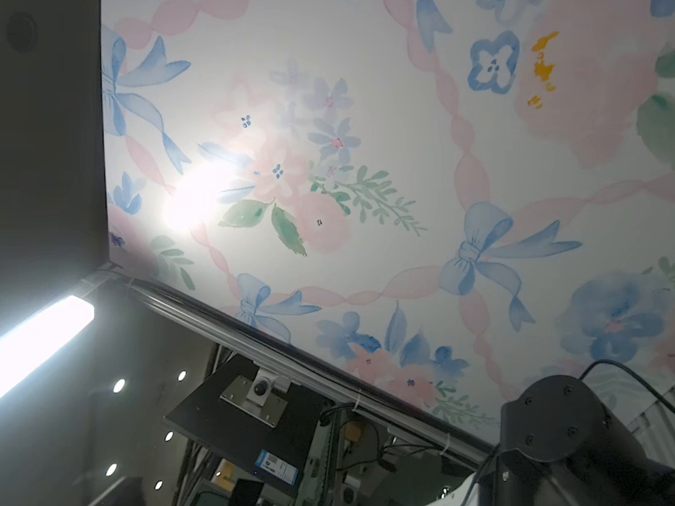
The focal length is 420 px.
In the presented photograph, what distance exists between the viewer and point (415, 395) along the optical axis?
73.5 cm

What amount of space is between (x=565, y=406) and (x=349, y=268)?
40.1 centimetres

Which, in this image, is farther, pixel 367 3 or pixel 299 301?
pixel 299 301

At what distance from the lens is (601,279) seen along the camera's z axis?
1.842 feet

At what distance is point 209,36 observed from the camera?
20.90 inches

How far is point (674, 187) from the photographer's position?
48.9cm

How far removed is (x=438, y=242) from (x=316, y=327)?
0.258 m

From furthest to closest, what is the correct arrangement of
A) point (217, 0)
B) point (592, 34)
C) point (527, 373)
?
point (527, 373)
point (217, 0)
point (592, 34)

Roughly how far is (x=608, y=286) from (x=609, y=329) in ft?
0.232

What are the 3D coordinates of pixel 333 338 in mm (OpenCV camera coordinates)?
(-8, 140, 719)

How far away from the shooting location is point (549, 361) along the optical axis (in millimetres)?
640

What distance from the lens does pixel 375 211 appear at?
0.591m

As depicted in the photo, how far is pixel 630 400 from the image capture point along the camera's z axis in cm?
63.3

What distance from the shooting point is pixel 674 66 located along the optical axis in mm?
439

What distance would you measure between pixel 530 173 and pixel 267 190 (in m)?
0.358

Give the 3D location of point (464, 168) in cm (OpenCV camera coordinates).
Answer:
(16.3, -10.1, 53.5)

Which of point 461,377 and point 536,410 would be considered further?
point 461,377

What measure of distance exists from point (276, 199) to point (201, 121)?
0.462ft

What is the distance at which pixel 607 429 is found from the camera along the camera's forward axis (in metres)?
0.264

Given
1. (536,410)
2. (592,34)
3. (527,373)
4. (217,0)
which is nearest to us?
(536,410)

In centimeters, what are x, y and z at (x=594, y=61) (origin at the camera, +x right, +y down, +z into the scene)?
(28.2, -19.6, 45.3)

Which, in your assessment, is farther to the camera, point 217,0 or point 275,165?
point 275,165

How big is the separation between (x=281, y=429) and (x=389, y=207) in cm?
39.5
